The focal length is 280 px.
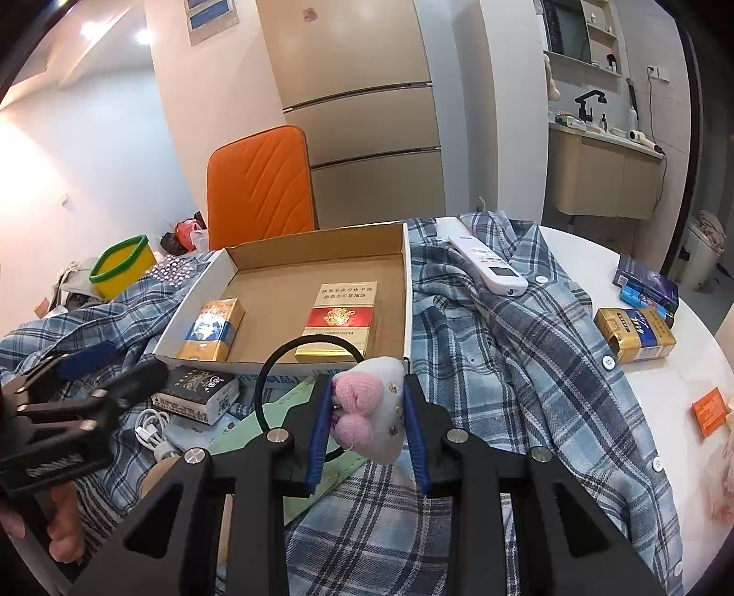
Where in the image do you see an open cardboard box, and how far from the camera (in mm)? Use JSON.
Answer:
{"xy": [192, 316], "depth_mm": 275}

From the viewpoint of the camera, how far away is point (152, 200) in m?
2.209

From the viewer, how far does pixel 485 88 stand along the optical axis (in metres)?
0.790

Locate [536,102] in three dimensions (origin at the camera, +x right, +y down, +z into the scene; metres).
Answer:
(0.650, -0.792, 0.711)

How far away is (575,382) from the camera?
0.467 feet

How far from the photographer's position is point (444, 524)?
0.116 m

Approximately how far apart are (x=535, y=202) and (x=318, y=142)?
0.921 meters

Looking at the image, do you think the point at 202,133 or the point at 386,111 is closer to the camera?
the point at 386,111

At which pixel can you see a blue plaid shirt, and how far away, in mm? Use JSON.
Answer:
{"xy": [504, 366], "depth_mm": 192}

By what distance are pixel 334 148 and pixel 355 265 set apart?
764mm

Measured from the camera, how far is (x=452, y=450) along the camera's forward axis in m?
0.069

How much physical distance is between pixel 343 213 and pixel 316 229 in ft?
1.736

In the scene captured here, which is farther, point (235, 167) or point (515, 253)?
point (235, 167)

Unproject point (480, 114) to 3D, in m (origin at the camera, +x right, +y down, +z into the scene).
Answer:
(0.495, -0.845, 0.936)

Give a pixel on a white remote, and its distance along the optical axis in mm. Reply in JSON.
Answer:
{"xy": [486, 263], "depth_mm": 245}

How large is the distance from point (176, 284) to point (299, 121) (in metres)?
0.752

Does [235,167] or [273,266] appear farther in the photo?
[235,167]

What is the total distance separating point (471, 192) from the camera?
1387mm

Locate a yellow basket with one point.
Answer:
[122,266]

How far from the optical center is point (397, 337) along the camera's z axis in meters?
0.237

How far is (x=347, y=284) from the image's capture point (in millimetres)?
263
